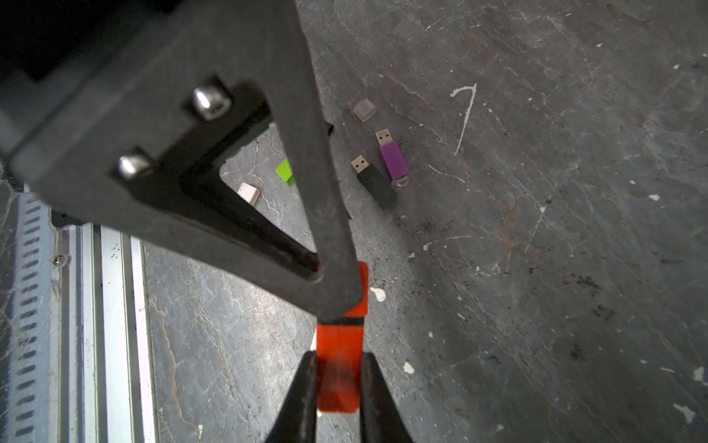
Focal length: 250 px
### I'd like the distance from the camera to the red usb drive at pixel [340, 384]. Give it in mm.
89

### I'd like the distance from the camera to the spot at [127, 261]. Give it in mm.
227

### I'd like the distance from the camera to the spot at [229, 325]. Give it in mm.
202

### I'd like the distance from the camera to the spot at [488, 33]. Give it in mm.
240

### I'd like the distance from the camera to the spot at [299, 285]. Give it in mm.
73

